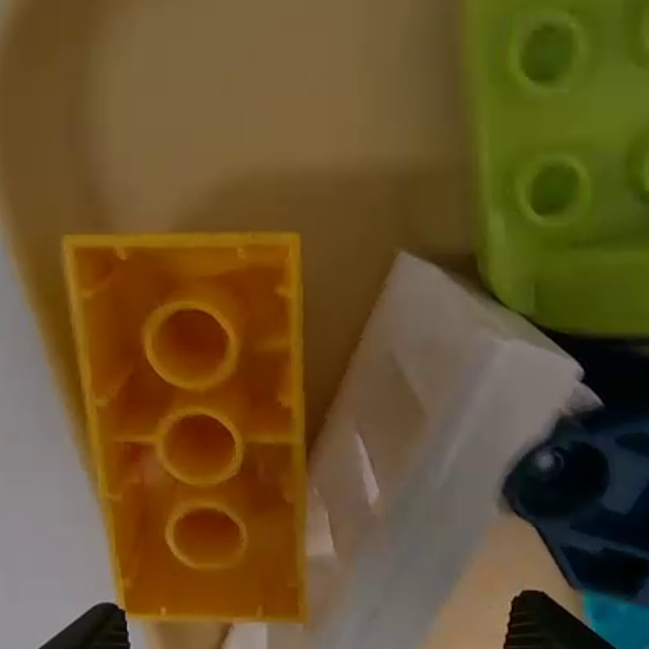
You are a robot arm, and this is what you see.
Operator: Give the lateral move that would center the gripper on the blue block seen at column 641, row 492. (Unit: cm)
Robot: Right by 4.8 centimeters.
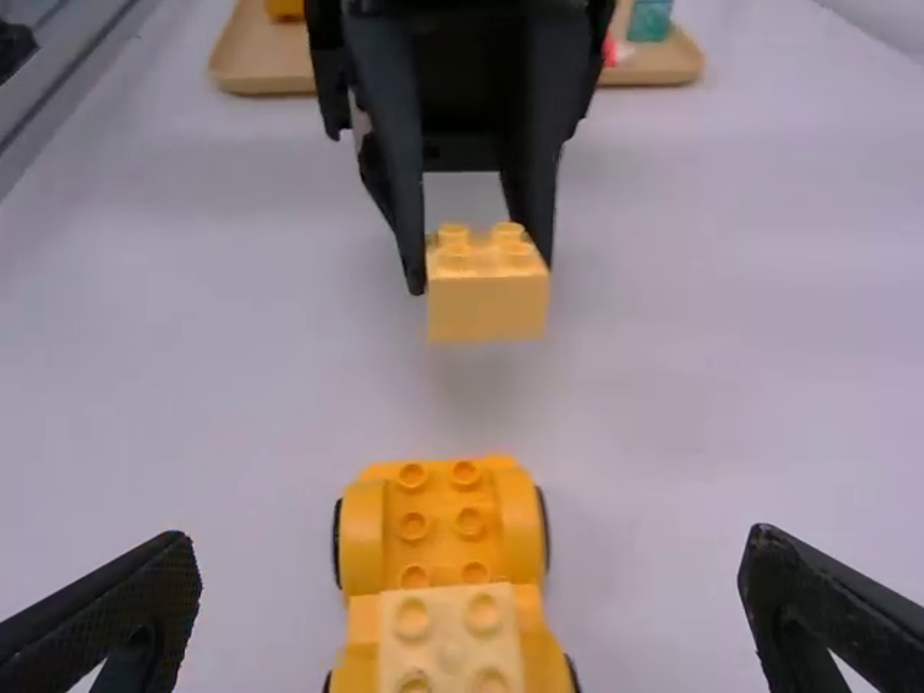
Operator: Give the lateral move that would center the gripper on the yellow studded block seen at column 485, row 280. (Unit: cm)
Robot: Right by 0.5 centimeters.
